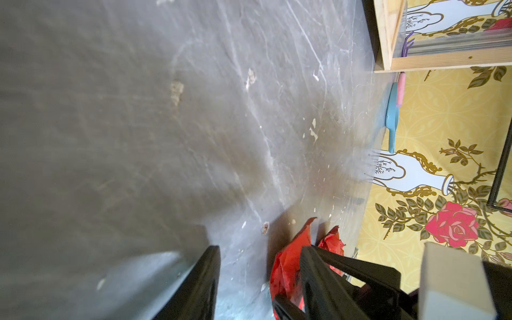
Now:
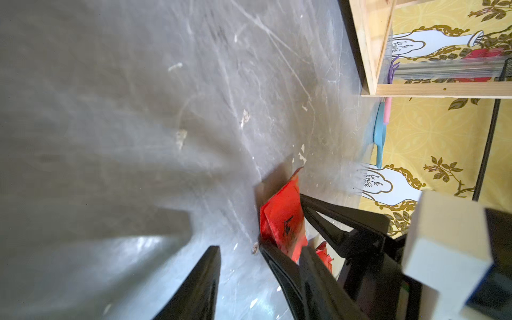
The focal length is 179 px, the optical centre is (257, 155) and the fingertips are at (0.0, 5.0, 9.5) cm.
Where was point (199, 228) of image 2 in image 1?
[203, 201]
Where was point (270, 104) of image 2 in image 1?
[278, 66]
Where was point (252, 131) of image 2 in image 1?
[259, 95]
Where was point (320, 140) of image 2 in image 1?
[332, 116]
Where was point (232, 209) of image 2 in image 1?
[239, 183]
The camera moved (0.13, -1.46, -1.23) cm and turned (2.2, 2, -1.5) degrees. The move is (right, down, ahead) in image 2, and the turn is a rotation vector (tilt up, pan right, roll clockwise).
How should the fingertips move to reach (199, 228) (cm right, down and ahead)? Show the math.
Same point in image 1: (203, 201)
Lens distortion: small, but non-square pixels can throw off triangulation
Depth ≈ 10.4 cm
Right of the camera ≈ -3.3 cm
Down from the camera ≈ 4.0 cm
From the fingertips = (right, down, depth) - fingertips = (-3.3, 4.0, 10.4) - (0.0, 5.0, 9.5) = (-3.3, -1.0, 0.9) cm
Between the fingers? maybe
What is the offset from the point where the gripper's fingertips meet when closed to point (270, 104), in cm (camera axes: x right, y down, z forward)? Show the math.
Same point in image 1: (278, 66)
Lens distortion: small
With the camera's turn undone = (278, 66) rotated by (-2.2, -2, 1.5) degrees = (274, 75)
Parallax in y = 75 - 104 = -29 px
Pixels from centre = 75 - 155 = -80 px
Depth = (focal length * move down - pixels from centre * move ahead) / parallax = (179 * (-1.46) - (-80) * (-1.23)) / (-29) = (-261.34 - 98.4) / (-29) = -359.74 / (-29) = 12.4 cm
Right of the camera ≈ 0.9 cm
Down from the camera ≈ -3.3 cm
From the fingertips = (right, down, depth) - fingertips = (0.9, -3.3, 12.4) - (0.0, 5.0, 9.5) = (0.9, -8.3, 2.9) cm
Between the fingers? no
